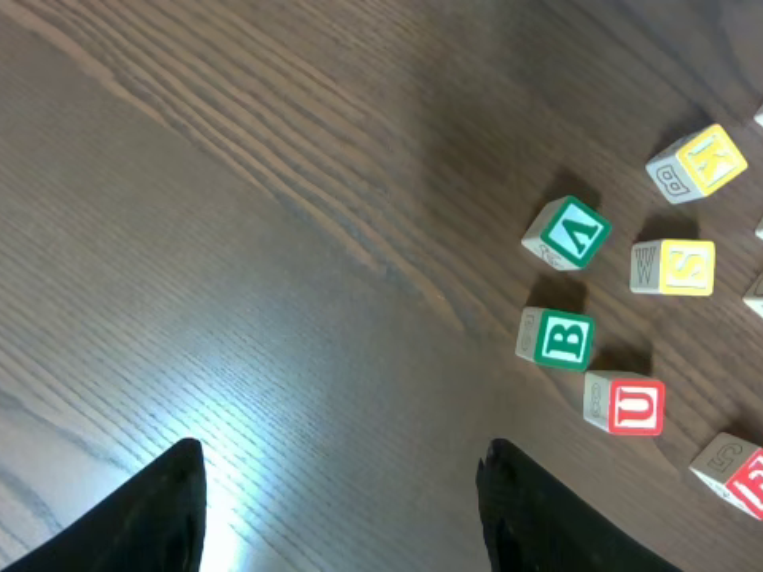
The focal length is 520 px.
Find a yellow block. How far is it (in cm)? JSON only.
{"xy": [711, 159], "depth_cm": 28.1}
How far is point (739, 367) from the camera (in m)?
0.311
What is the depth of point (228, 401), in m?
0.313
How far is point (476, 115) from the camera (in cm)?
31.2
